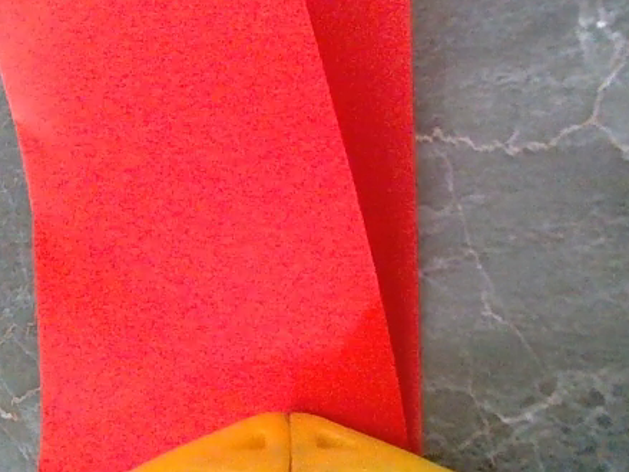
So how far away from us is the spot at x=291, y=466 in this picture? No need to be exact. Around 7 centimetres.
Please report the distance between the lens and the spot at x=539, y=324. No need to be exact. Maybe 7 centimetres.
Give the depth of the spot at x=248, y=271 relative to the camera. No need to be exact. About 9 centimetres.
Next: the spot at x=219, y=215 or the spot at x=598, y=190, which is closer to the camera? That's the spot at x=598, y=190.
